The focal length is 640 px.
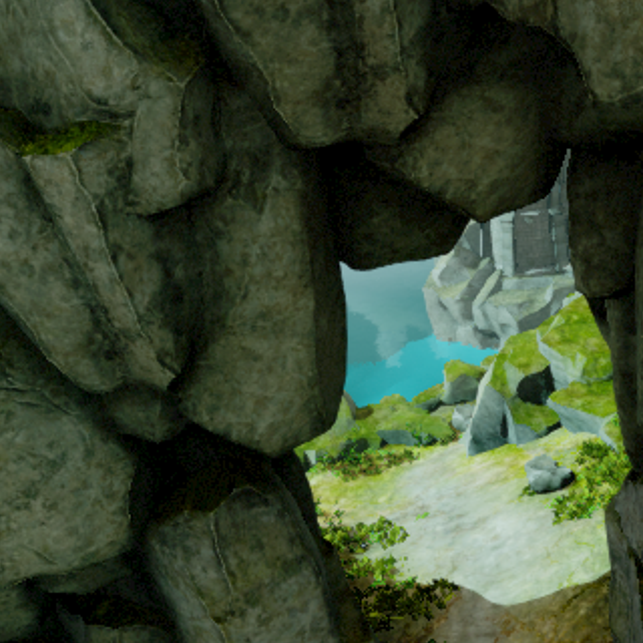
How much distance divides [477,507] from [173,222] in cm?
1393

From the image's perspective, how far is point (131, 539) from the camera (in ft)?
28.4

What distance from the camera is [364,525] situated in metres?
19.8

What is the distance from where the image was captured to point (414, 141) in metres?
6.98

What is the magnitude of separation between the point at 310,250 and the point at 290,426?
8.14 feet

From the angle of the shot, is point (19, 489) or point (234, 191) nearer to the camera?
point (234, 191)

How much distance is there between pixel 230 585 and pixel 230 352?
3700 millimetres

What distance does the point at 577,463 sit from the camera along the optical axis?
17.2m

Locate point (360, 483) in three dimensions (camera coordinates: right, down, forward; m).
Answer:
(1.54, 6.48, 24.86)

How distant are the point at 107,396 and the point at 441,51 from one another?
215 inches

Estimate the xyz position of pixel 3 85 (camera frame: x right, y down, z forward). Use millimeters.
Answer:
(-3125, -2274, 6513)

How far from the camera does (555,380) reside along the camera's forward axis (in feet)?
70.6

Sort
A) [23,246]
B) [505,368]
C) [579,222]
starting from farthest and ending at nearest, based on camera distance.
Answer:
[505,368] → [579,222] → [23,246]

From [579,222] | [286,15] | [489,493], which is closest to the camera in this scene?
[286,15]

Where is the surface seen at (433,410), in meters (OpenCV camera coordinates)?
(5.29, 4.39, 30.31)

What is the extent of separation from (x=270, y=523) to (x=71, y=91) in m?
6.31

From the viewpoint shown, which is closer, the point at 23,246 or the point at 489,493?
the point at 23,246

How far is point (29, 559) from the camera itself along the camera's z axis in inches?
322

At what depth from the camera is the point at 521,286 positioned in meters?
47.2

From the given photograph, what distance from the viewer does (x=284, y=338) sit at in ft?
26.4

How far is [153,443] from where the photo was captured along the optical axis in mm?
9134

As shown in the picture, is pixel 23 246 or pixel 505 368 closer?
pixel 23 246

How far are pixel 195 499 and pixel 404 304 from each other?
234 feet
